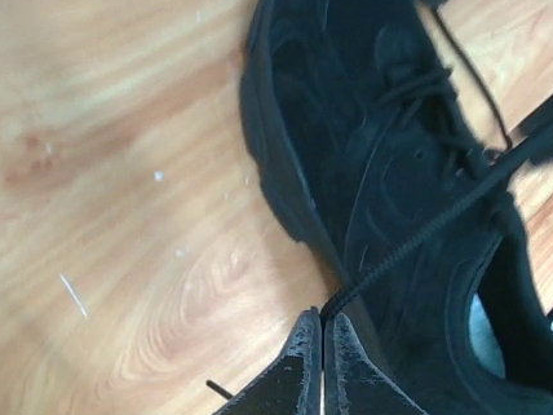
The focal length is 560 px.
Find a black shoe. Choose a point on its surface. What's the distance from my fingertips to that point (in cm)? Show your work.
Where the fingertips would meet: at (323, 323), depth ≈ 14.9 cm
Black shoe: at (366, 149), depth ≈ 26.5 cm
Forward = object depth − fingertip depth = 26.5 − 14.9 = 11.6 cm
Right of the fingertips ≈ 1.9 cm
Down from the fingertips ≈ -6.9 cm
Total distance = √(forward² + right² + down²) = √(11.6² + 1.9² + (-6.9)²) = 13.6 cm
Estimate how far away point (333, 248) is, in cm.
28.8
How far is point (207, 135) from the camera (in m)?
0.297
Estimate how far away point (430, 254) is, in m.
0.257
